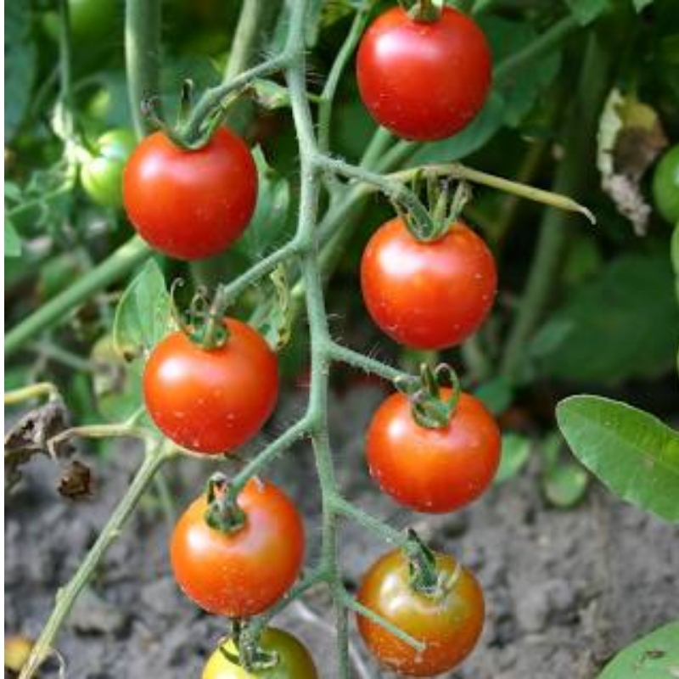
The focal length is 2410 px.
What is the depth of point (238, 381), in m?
0.51
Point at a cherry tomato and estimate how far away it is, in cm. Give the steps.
Pixel: (427, 285)
Edge pixels: (361, 272), (493, 297)
Span in the image = √((493 − 361)² + (297 − 272)²) = 134 px
Physical span ≈ 2.9 cm
Distance = focal length × physical span ÷ span in the image = 2410 × 2.9 ÷ 134 = 52.2 cm
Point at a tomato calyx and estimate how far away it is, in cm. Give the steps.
Pixel: (183, 117)
Edge pixels: (148, 120), (224, 117)
Span in the image = √((224 − 148)² + (120 − 117)²) = 76 px
Physical span ≈ 1.7 cm
Distance = focal length × physical span ÷ span in the image = 2410 × 1.7 ÷ 76 = 53.9 cm
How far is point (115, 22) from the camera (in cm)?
73.3
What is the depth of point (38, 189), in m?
0.67
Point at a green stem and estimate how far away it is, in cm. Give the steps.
Pixel: (553, 218)
Edge pixels: (510, 378), (602, 50)
Span in the image = √((602 − 510)² + (378 − 50)²) = 341 px
Physical span ≈ 10.4 cm
Distance = focal length × physical span ÷ span in the image = 2410 × 10.4 ÷ 341 = 73.5 cm
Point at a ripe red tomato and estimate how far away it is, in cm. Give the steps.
Pixel: (239, 553)
Edge pixels: (182, 589), (299, 516)
Span in the image = √((299 − 182)² + (589 − 516)²) = 138 px
Physical span ≈ 3.0 cm
Distance = focal length × physical span ÷ span in the image = 2410 × 3.0 ÷ 138 = 52.4 cm
